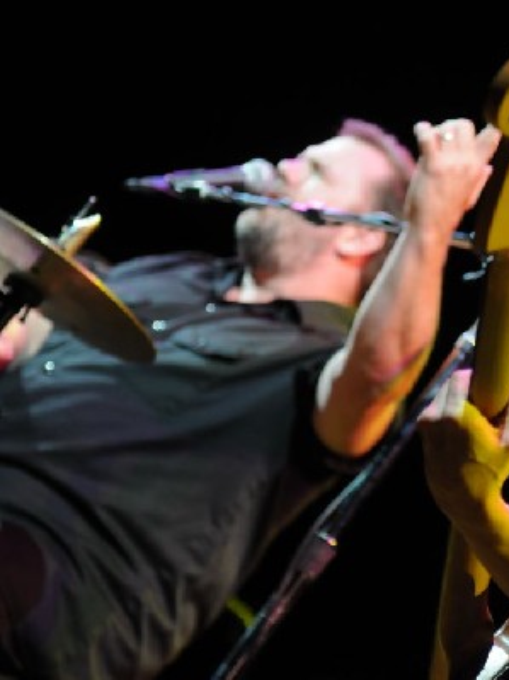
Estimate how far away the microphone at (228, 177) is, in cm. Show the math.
Edges: (127, 179), (278, 178)
Physical span across the view ≈ 20.0 cm
Span in the image = sqrt((278 - 127)^2 + (179 - 178)^2) = 151 px
Focal length ≈ 2470 px
Depth = focal length * physical span / span in the image = 2470 * 20.0 / 151 = 327.2 cm
